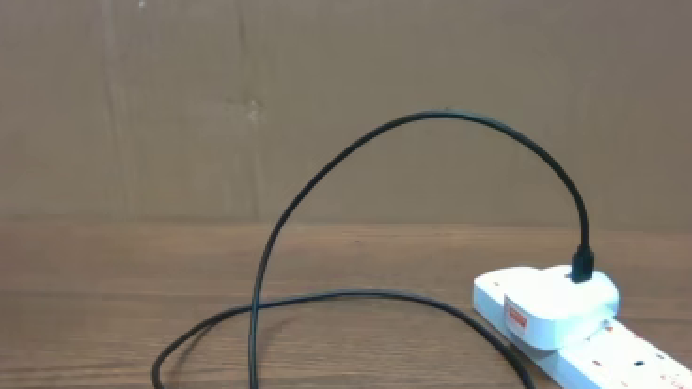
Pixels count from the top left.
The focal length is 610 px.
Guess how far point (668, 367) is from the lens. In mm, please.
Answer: Depth: 353 mm.
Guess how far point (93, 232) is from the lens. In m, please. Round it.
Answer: Roughly 0.64 m.
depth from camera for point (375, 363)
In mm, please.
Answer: Its depth is about 410 mm.
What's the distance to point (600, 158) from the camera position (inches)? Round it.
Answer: Looks like 23 in.
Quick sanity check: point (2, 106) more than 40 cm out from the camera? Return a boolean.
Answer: True
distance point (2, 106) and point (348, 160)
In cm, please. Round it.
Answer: The distance is about 37 cm.
